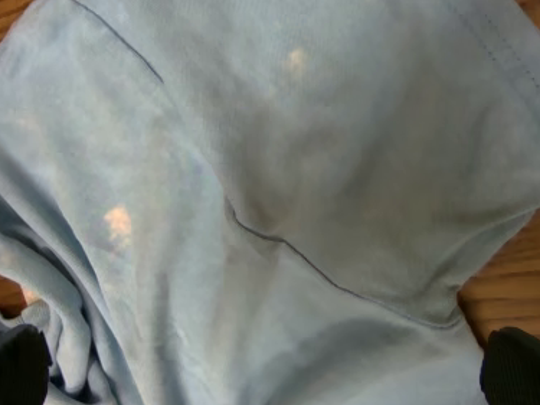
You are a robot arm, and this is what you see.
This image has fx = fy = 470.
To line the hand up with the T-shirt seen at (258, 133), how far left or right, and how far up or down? 0.1 in left and 0.4 in up
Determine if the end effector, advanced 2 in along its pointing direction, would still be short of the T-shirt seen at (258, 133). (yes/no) Yes
